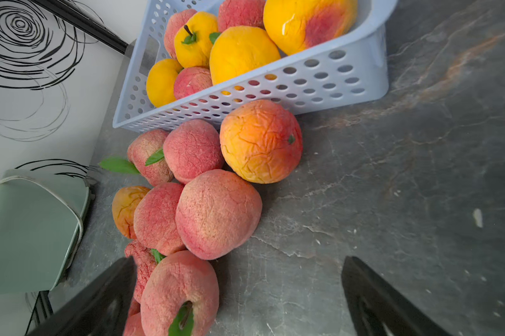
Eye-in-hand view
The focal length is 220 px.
If you cut the photo vertically between the orange-yellow peach seen at [261, 146] and the orange peach seen at [184, 279], would the orange peach seen at [184, 279] be on the right-hand piece?
no
Sweeping a sheet leftward across the whole view, which ends up covered last: the orange-yellow peach seen at [261, 146] or the orange peach seen at [184, 279]?
the orange peach
Reading the photo right to left like a line of Arabic text, do you come to the basket seen at [334, 75] before or after the photo's centre?
before
Coming at the pink peach seen at [193, 154] from the side opposite the gripper: is that from the left or right in the image?
left
